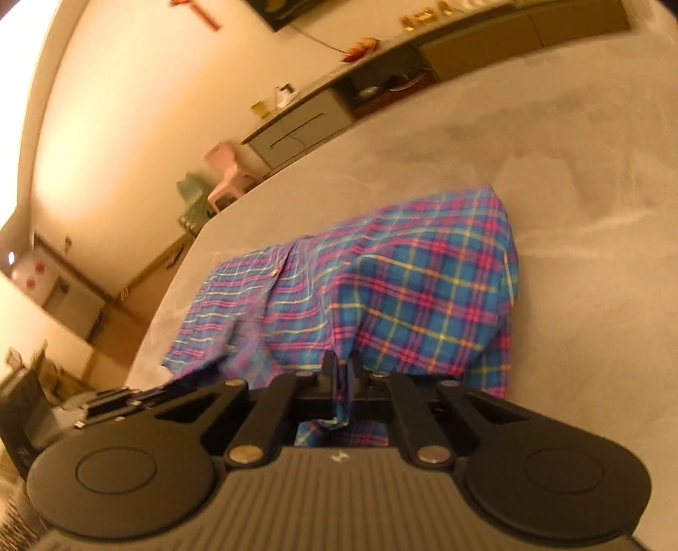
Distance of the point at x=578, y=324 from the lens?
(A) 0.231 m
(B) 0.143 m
B
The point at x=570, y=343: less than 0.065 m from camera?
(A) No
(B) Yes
A
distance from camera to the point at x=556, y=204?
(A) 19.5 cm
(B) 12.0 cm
A
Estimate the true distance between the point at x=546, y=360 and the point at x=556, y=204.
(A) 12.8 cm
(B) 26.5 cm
A
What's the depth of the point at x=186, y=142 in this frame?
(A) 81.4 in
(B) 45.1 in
A
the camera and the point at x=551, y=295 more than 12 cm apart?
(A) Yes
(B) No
A
